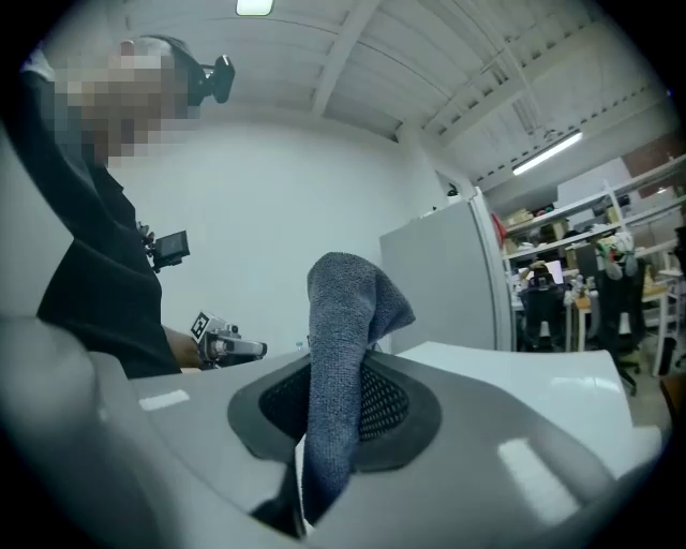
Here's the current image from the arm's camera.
In this image, the depth of the surface at (444, 266) is roughly 61.2 cm.
Of the surface at (343, 164) and the surface at (265, 250), the one sitting further away is the surface at (343, 164).
The surface at (374, 209) lies at roughly 110.8 cm from the camera.
distance from the surface at (374, 209) to the surface at (444, 266) is roughly 68.2 cm
Measured from the camera, the surface at (450, 173) sits behind the surface at (257, 174) by 50.0 cm.
From the viewpoint of this photo, the surface at (269, 158) is 87.0 cm away.
In the real scene, the surface at (257, 174) and the surface at (265, 250) are separated by 49.6 cm, point to point.
